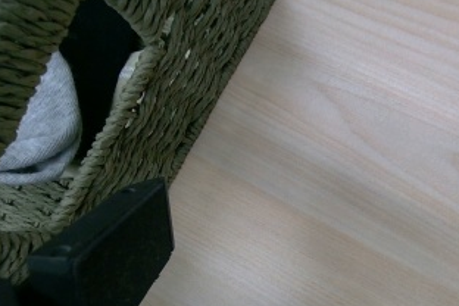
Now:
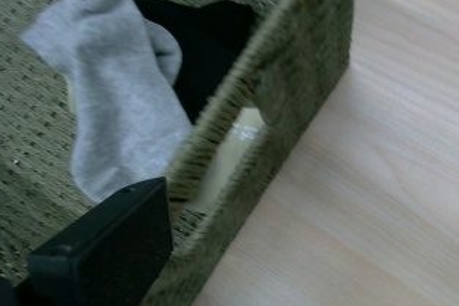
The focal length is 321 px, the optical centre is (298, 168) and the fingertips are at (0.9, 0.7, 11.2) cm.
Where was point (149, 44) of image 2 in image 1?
out of view
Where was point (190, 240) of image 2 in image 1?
[59, 207]
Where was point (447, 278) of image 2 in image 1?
[412, 232]
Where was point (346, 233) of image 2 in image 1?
[289, 190]
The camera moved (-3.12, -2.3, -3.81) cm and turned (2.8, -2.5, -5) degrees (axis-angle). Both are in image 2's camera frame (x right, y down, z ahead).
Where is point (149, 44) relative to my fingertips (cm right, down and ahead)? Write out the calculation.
Match in image 1: out of view, so can't triangulate
Depth by eye ~ 22.0 cm
Right of the camera = (x - centre x) * depth / focal length = (149 - 298) * 22.0 / 321 = -10.2 cm
Down from the camera = (y - centre y) * depth / focal length = (44 - 168) * 22.0 / 321 = -8.5 cm
From the fingertips = (right, down, depth) - fingertips = (-10.2, -8.5, 22.0) - (0.9, 0.7, 11.2) = (-11.1, -9.2, 10.8) cm
Between the fingers? no
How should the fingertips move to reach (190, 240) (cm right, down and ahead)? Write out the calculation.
Match in image 1: (59, 207)
Lens distortion: small
Corrected for the turn = (59, 207) rotated by (-2.8, 2.5, 5) degrees = (76, 202)
Shift in x = 76 - 190 = -114 px
Pixels from centre = 76 - 298 = -222 px
Depth = (focal length * move right - pixels from centre * move ahead) / shift = (321 * (-3.12) - (-222) * (-3.81)) / (-114) = (-1001.52 - 845.82) / (-114) = -1847.34 / (-114) = 16.2 cm
Right of the camera = (x - centre x) * depth / focal length = (190 - 298) * 16.2 / 321 = -5.5 cm
Down from the camera = (y - centre y) * depth / focal length = (240 - 168) * 16.2 / 321 = 3.6 cm
From the fingertips = (right, down, depth) - fingertips = (-5.5, 3.6, 16.2) - (0.9, 0.7, 11.2) = (-6.4, 2.9, 5.0) cm
Between the fingers? no
